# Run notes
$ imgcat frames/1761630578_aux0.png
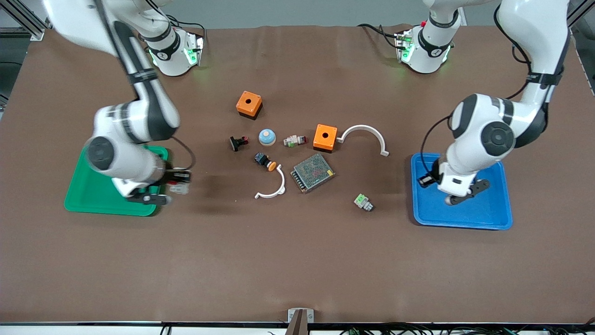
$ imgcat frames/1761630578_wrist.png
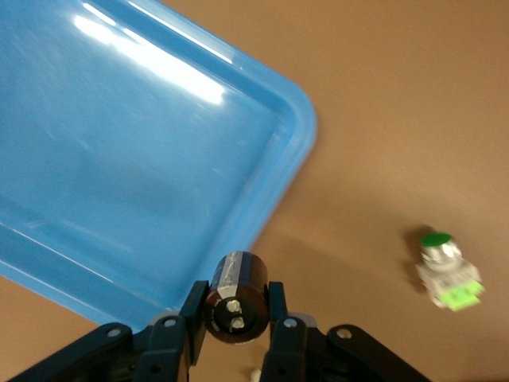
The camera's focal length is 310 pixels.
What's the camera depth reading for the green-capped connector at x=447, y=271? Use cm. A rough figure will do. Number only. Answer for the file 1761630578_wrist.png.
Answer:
26
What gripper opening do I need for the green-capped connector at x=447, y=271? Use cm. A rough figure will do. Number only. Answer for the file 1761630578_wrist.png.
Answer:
4
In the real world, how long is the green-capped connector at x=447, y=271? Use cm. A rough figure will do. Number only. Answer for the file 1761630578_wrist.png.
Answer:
7
